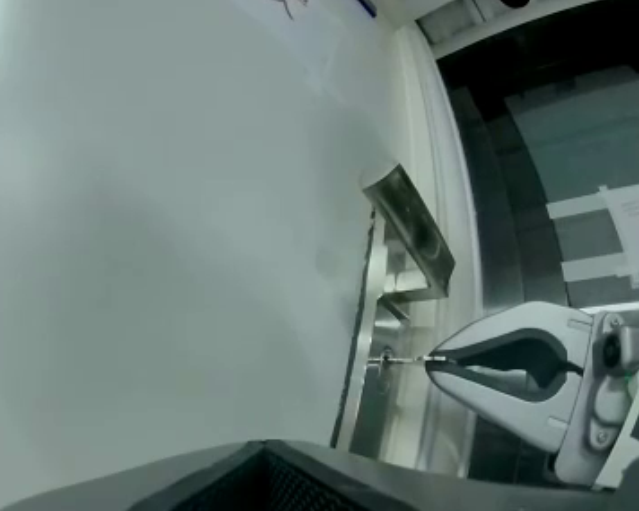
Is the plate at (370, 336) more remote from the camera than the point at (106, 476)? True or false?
True.
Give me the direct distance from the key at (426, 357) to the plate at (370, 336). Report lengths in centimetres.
Roughly 4.4 cm.
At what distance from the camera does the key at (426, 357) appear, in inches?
Maybe 7.3 in.
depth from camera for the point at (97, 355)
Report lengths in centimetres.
It's roughly 7.9 cm from the lens.
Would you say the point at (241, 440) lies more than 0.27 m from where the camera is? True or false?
False.
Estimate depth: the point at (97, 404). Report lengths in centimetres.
It's roughly 7.3 cm from the lens.
